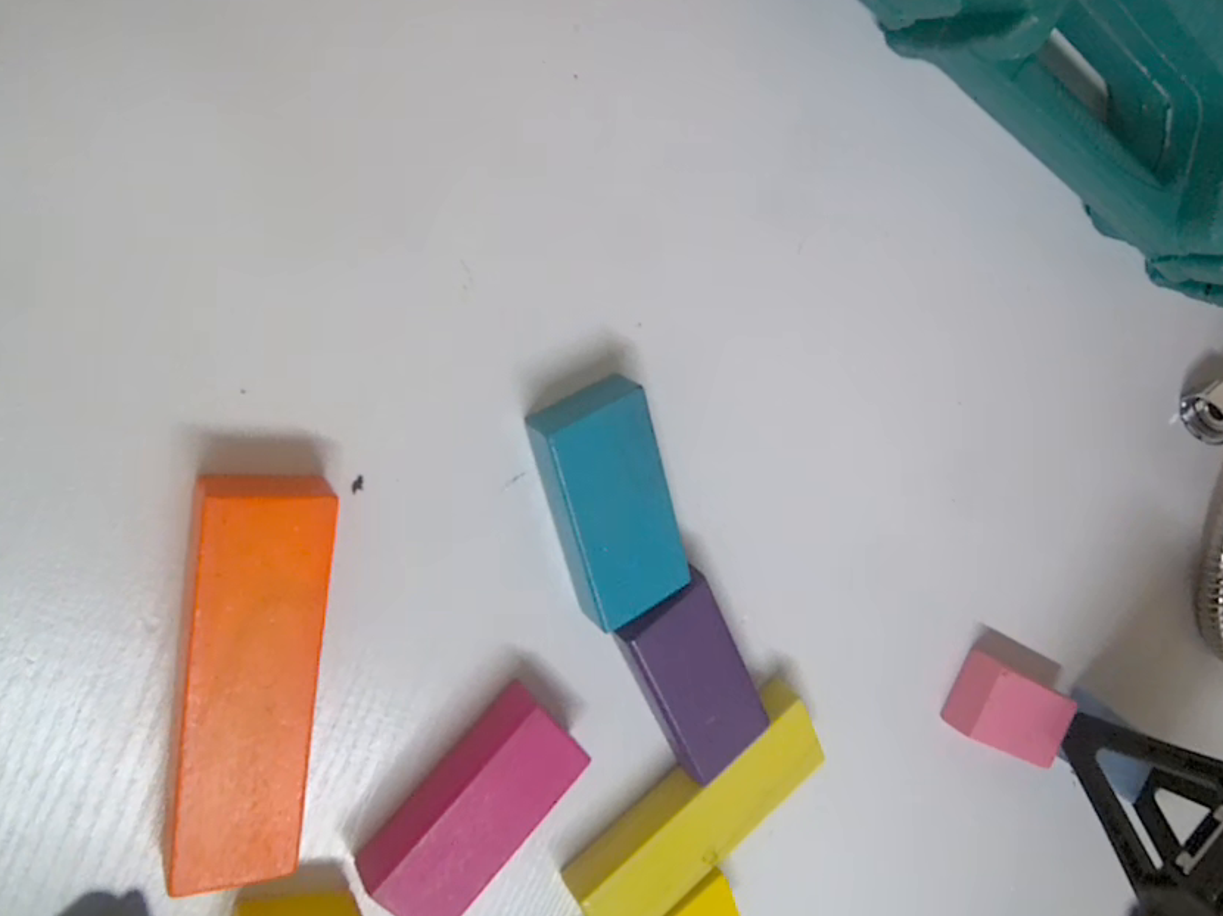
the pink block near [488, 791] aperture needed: 3.2 cm
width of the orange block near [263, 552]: 2.8 cm
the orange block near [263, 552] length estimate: 9.2 cm
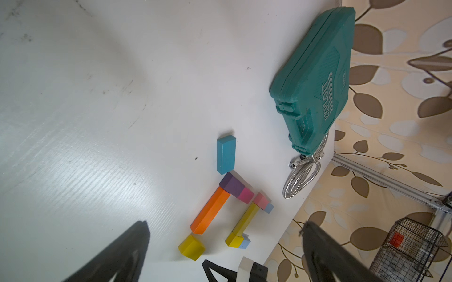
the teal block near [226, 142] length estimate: 6.3 cm
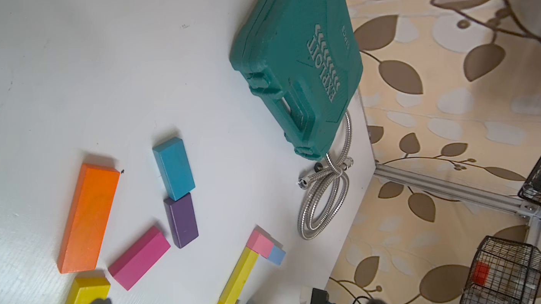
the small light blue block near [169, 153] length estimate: 6.2 cm
